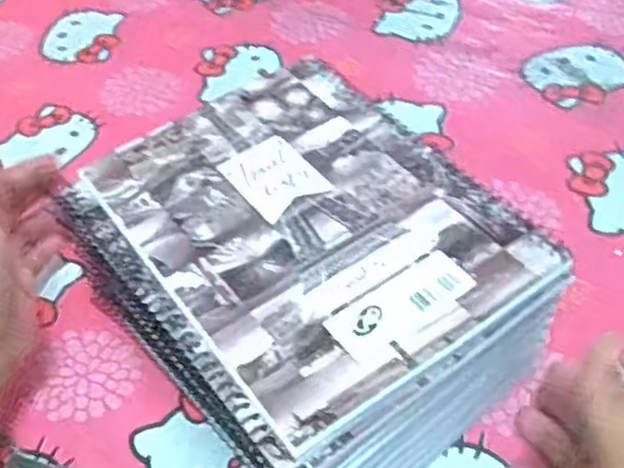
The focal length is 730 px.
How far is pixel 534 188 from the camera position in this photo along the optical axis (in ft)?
1.636

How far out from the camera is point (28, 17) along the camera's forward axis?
70.6cm

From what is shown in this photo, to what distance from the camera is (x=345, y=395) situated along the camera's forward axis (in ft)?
0.901

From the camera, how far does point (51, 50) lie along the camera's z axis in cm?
66.4

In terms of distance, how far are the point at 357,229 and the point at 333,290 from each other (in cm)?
3.6

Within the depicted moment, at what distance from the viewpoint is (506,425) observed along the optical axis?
0.382 metres

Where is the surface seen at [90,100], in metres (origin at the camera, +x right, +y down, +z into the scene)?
(-0.183, -0.109, 0.612)

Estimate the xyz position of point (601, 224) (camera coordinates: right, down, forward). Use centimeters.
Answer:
(19.0, -0.5, 47.4)

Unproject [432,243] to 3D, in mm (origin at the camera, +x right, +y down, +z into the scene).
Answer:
(54, 5, 323)

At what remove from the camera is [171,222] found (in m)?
0.347

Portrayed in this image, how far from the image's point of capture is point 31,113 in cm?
60.8

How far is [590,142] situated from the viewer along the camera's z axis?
52.3 cm

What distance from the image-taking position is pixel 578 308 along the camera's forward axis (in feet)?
1.407

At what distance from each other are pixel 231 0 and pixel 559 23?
295 millimetres
